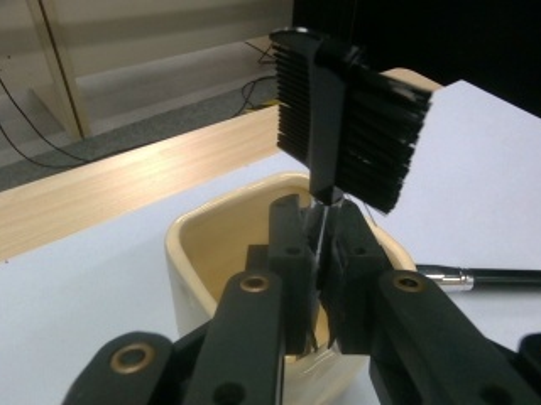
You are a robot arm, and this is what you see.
Input: Tell me if the spot at pixel (166, 124) is farther away than the cream cup at (205, 245).
Output: Yes
Input: Looking at this photo, what's the depth of the black comb brush at (349, 127) in inches? Leave out the unit.
Output: 3.2
Input: Give me the range from the camera to the spot at pixel (217, 95). Answer in inches. Leave out the unit.
Output: 70.8
